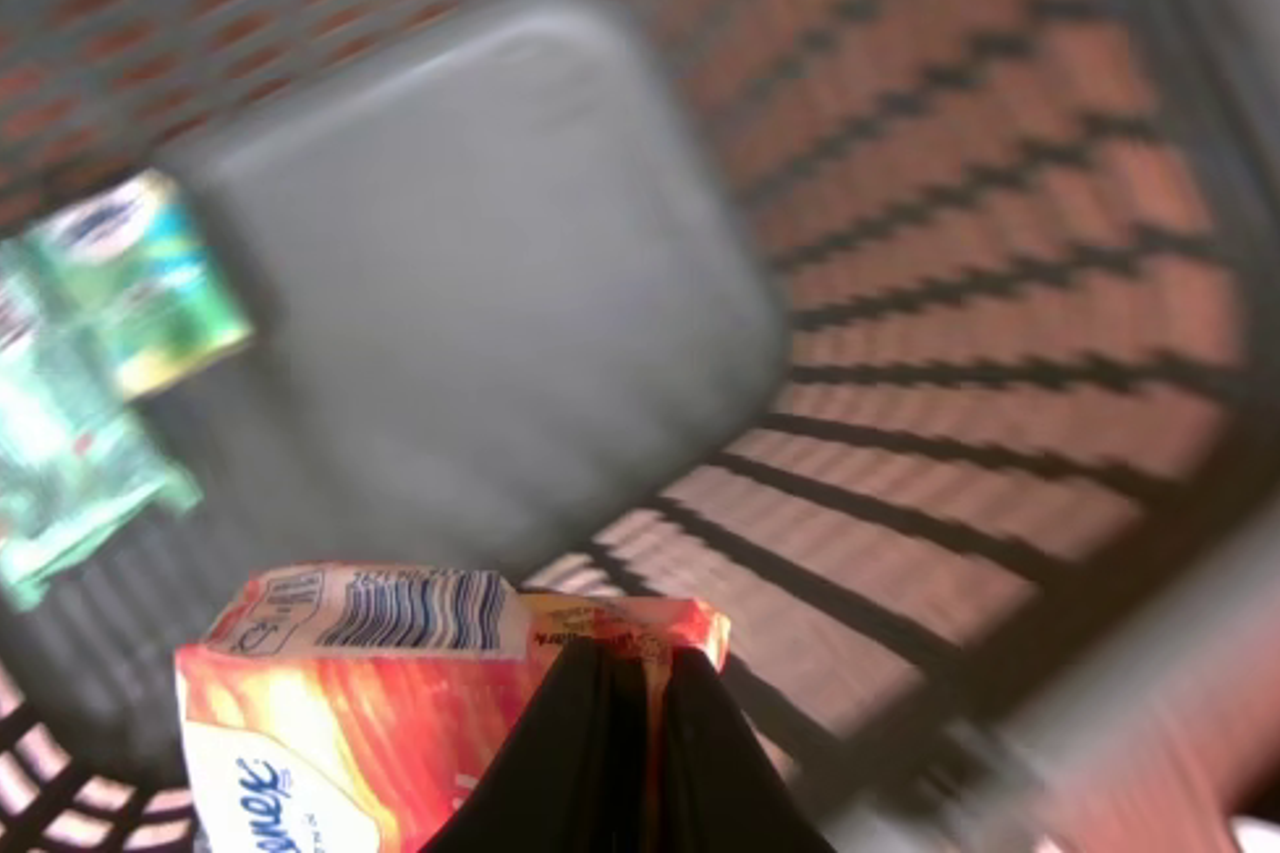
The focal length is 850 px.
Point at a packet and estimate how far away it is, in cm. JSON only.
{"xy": [116, 249], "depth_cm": 32.0}
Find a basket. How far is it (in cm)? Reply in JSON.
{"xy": [1048, 383], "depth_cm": 26.7}
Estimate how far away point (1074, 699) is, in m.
0.163
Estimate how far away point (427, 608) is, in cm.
10.8
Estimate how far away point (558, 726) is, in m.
0.072
